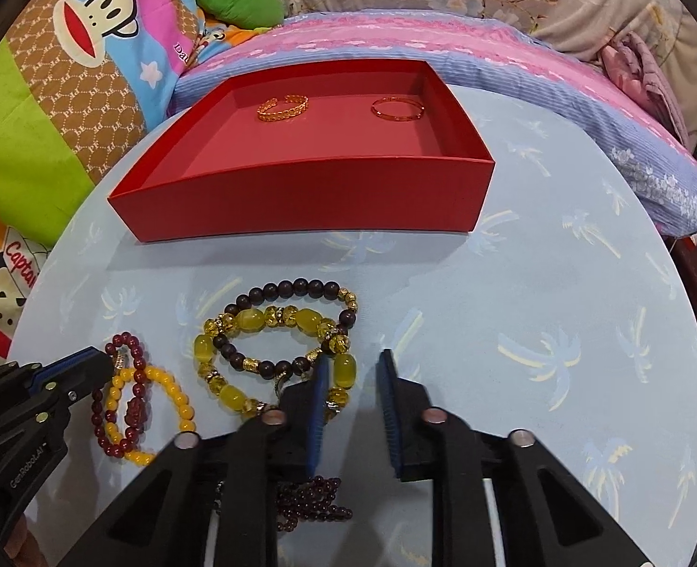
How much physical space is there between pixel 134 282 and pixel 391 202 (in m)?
0.180

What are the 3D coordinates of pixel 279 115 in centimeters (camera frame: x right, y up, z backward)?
(-7.4, 17.9, -26.9)

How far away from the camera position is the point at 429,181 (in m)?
0.133

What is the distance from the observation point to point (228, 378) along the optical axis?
0.420ft

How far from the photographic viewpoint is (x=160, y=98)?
0.362 metres

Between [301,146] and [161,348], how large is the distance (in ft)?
0.634

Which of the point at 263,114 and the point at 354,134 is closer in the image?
the point at 354,134

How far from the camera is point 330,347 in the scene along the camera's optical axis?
128 mm

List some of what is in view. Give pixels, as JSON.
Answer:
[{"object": "yellow-stone bracelet", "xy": [250, 320]}, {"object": "dark brown bead bracelet", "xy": [301, 284]}]

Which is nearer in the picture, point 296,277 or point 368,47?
point 296,277

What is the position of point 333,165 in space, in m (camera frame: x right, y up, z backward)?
(-0.007, 0.055, -0.129)

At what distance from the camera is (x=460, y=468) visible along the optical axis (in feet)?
0.178

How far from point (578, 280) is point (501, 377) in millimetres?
88

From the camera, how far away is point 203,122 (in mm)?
246

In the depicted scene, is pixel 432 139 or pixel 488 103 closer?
pixel 432 139

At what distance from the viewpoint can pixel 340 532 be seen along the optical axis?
0.283 ft

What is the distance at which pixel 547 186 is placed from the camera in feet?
0.613

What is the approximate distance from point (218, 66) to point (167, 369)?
1.806 feet
